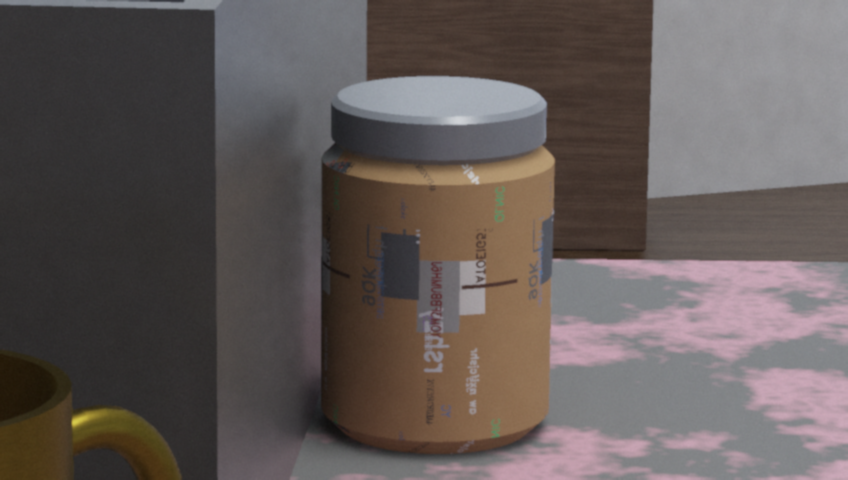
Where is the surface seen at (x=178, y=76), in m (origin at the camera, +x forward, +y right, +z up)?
(0.699, -0.059, 0.039)

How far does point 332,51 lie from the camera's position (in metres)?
0.975

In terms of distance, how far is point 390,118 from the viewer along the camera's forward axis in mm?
883

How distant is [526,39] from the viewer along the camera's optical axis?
3.818 m

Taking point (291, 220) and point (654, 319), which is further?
point (654, 319)

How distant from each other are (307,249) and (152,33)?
22.6 cm

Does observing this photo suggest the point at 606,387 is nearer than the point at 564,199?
Yes

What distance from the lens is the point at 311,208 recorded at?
36.34 inches

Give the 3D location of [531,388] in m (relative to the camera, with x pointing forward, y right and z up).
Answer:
(0.913, 0.034, -0.047)

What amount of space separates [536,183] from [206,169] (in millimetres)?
212

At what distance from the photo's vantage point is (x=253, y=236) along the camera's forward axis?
780 mm

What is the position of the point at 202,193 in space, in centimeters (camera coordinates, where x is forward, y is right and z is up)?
(70.5, -5.4, 1.1)

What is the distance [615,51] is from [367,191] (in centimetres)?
295.5

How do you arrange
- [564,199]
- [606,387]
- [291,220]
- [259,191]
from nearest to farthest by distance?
[259,191], [291,220], [606,387], [564,199]

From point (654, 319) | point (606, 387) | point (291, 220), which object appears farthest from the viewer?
point (654, 319)

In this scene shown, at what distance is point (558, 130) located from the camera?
384.8 cm

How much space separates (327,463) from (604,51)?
2953 millimetres

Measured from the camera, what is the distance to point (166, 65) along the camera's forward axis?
0.698 metres

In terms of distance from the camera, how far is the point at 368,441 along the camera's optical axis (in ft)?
2.994

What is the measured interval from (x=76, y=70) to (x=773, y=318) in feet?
1.396

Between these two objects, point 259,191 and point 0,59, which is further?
point 259,191

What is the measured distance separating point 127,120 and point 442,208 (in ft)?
0.645

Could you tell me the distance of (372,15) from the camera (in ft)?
12.499
